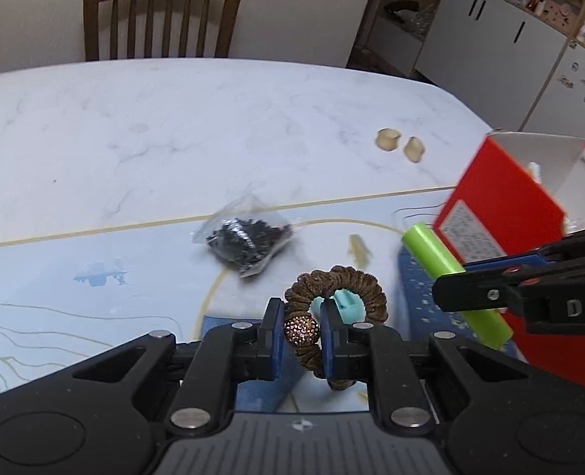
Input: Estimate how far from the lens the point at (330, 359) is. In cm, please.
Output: 10.4
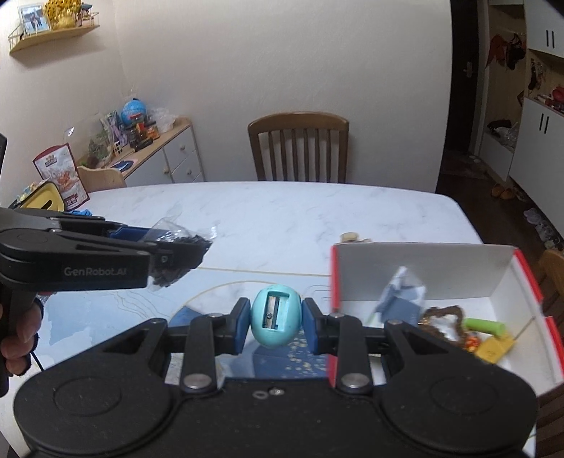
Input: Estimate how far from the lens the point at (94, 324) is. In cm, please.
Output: 36.3
